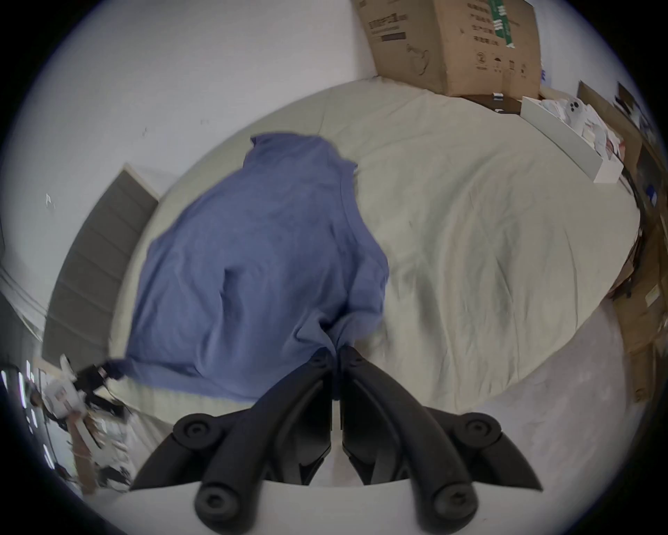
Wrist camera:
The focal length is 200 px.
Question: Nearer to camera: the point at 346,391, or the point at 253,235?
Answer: point at 346,391

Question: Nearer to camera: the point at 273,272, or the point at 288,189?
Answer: point at 273,272

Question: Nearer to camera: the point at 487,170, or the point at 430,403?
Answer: point at 430,403

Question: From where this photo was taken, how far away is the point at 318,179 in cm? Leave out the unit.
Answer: 27.4

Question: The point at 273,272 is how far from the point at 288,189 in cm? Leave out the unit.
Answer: 14.3

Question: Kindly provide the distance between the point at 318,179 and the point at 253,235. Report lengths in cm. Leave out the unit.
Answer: 12.5

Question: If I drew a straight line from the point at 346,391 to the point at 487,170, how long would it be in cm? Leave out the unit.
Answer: 32.2

